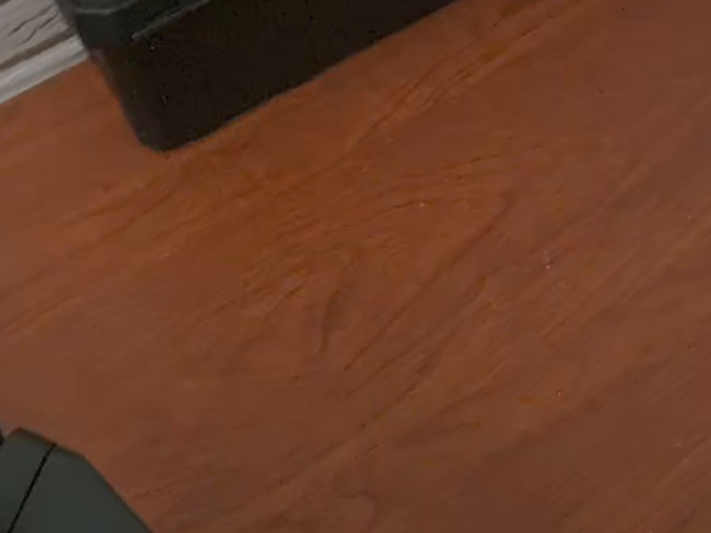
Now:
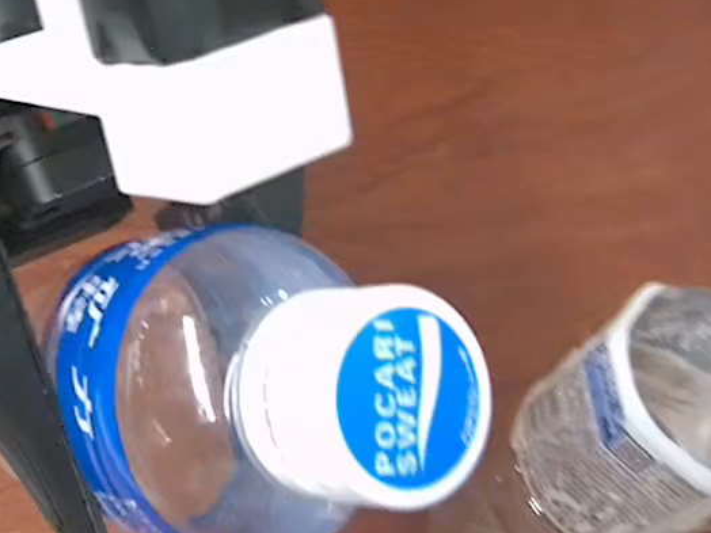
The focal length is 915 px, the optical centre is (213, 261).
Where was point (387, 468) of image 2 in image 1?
moved
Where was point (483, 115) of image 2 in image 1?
[516, 234]
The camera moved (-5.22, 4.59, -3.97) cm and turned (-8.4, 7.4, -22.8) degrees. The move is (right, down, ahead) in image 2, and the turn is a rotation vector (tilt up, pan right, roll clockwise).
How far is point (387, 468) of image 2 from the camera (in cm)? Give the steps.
In image 1: it moved, so can't triangulate
Estimated depth ≈ 12.6 cm
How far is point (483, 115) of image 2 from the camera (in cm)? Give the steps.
In image 1: (516, 234)
Lens distortion: small, but non-square pixels can throw off triangulation
Estimated depth ≈ 52.6 cm
